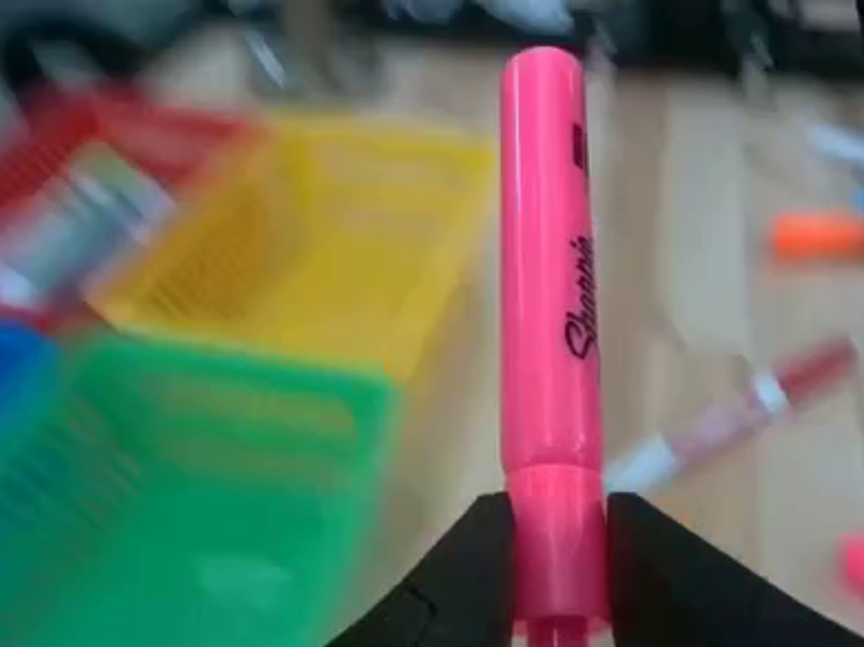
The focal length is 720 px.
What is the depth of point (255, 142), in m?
0.326
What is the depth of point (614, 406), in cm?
29.7
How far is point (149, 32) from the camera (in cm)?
51.1
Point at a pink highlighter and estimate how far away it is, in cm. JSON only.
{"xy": [546, 333], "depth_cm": 11.6}
